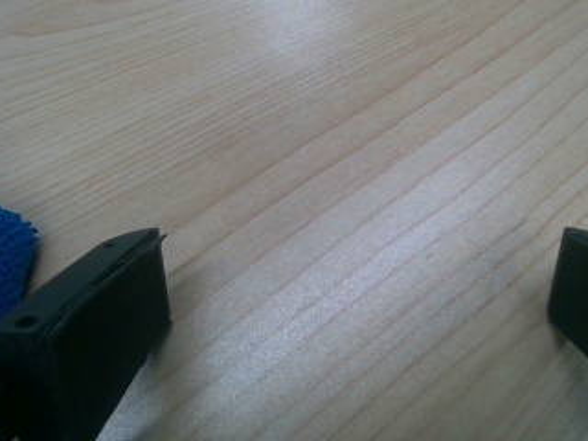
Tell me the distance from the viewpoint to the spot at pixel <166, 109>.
126 mm, roughly.
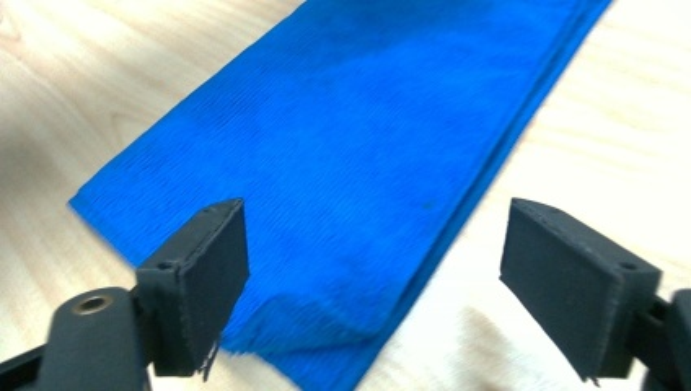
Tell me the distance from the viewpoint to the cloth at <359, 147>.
165 mm, roughly.
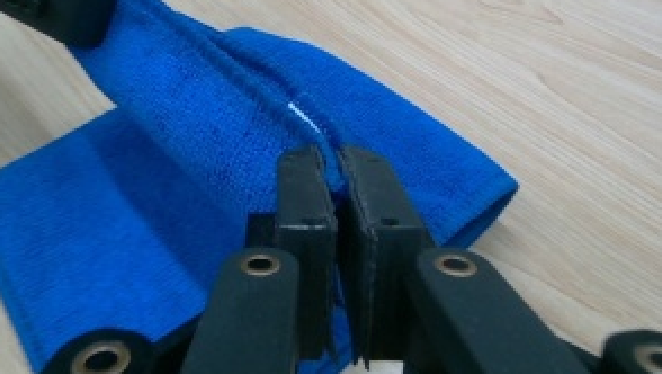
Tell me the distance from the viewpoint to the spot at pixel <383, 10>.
284 mm, roughly.
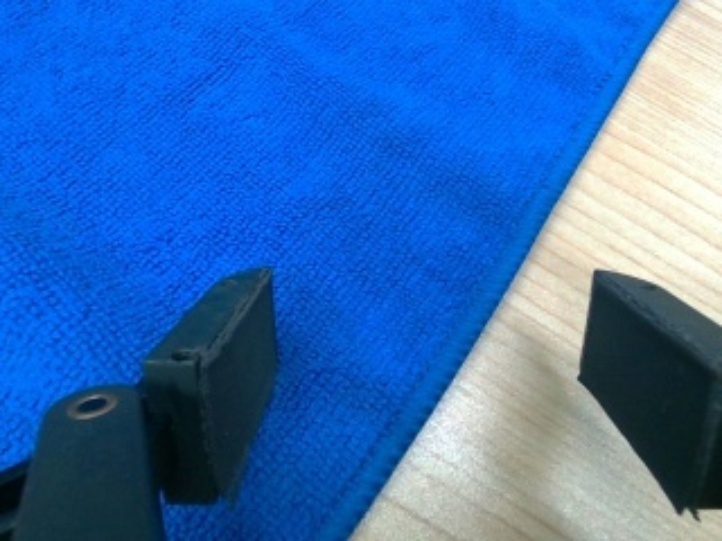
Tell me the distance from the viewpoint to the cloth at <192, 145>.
133 mm, roughly.
